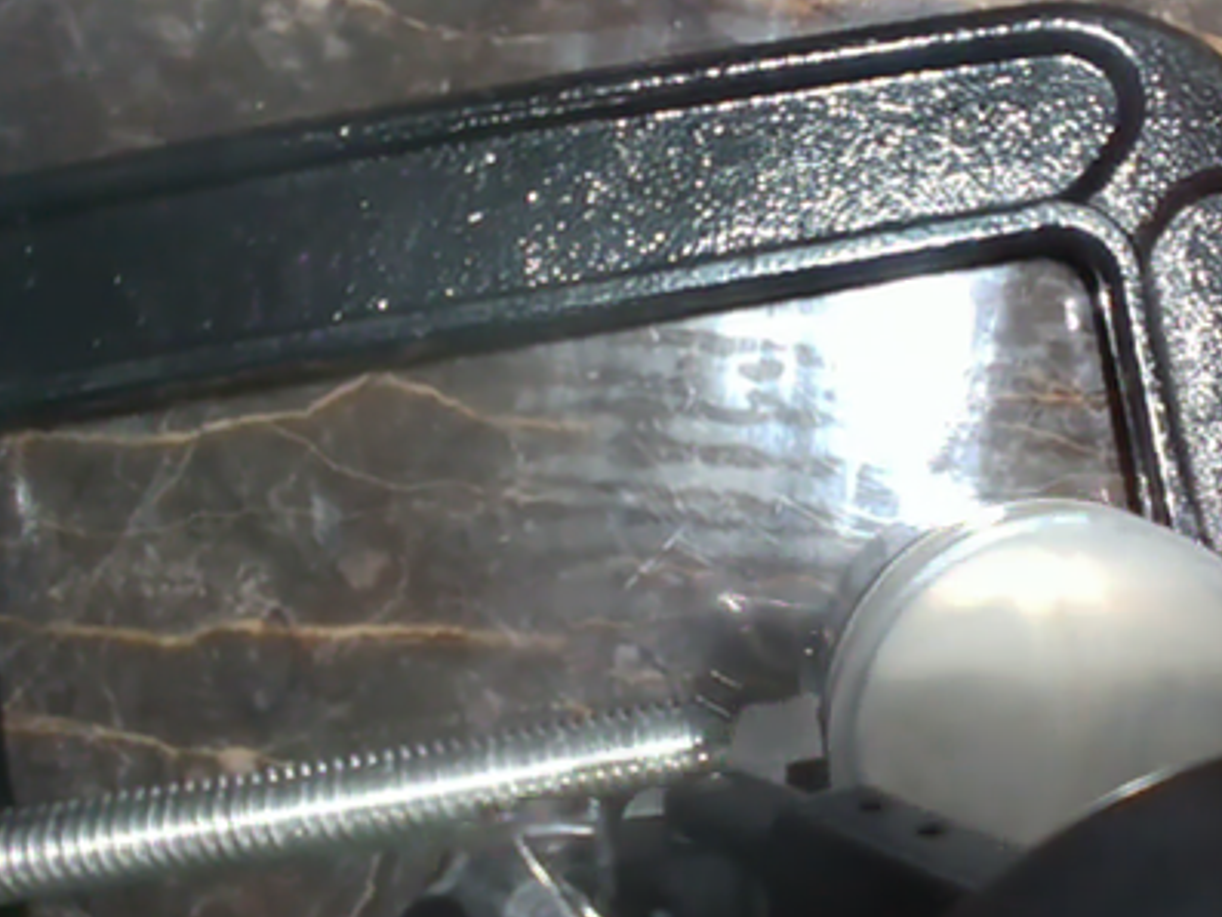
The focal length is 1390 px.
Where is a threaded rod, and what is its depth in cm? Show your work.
Position in the image: (75, 847)
Edges: (324, 761), (338, 847)
Apparent size = sqrt((338 - 324)^2 + (847 - 761)^2) = 87 px
True size: about 1.5 cm
Distance from the camera = focal length * true size / apparent size = 1390 * 1.5 / 87 = 24.0 cm
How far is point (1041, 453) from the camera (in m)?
0.266
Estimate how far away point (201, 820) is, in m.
0.246
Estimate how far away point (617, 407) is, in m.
0.267
